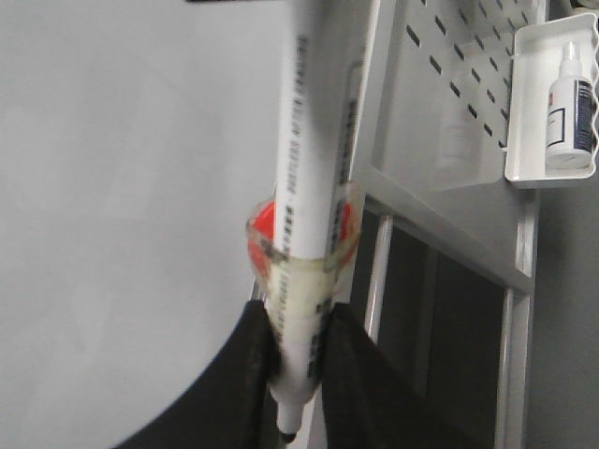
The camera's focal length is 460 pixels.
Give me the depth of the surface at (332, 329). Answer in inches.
The photo places the surface at (332, 329) at a depth of 3.9 in.
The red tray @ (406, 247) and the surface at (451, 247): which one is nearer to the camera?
I don't see a red tray.
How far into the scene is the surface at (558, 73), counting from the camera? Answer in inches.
From the look of it, the surface at (558, 73) is 20.8 in from the camera.
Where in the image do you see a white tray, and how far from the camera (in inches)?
(524, 112), 21.3 in
